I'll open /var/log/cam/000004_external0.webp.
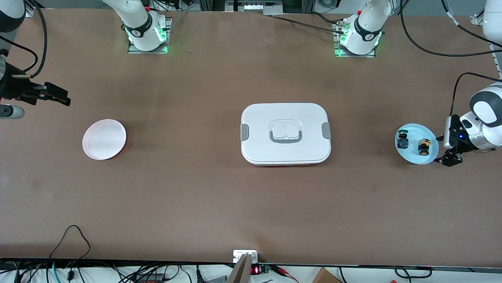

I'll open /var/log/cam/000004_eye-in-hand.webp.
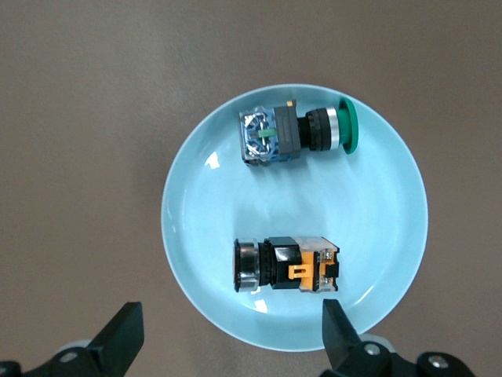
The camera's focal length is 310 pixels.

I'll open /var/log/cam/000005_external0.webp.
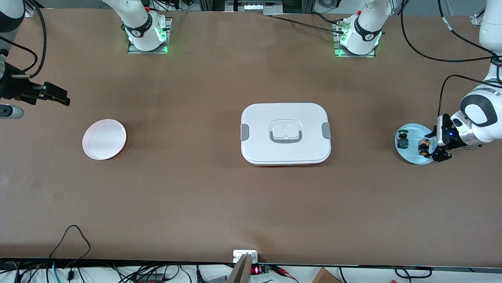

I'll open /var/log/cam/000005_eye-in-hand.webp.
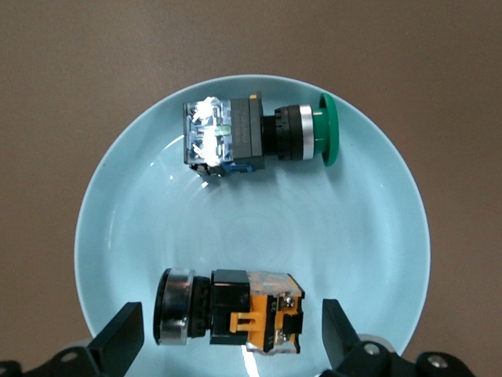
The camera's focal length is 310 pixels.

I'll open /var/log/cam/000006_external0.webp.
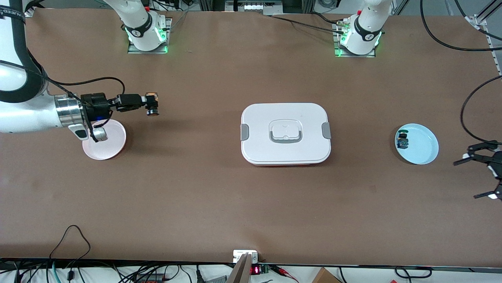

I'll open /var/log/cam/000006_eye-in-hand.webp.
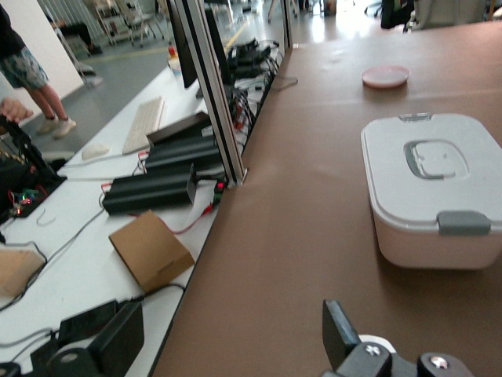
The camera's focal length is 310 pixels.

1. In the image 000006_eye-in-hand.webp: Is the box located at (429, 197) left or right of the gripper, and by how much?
Right 11.6 inches
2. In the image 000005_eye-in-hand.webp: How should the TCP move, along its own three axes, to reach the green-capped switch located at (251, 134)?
Right 0.4 inches; up 3.6 inches; back 0.1 inches
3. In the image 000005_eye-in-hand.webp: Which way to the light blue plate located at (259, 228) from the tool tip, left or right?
Right
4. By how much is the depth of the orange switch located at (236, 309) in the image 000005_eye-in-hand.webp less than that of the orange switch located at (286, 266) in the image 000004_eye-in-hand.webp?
2.1 inches
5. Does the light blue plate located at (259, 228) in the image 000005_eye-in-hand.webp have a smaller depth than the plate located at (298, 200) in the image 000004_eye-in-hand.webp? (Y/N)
Y
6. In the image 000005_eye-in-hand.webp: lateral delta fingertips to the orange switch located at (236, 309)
Right 0.1 inches
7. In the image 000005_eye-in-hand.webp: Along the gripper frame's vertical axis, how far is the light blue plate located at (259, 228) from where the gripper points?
Up 1.6 inches
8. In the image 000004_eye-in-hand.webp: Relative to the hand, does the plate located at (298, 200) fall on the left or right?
Right
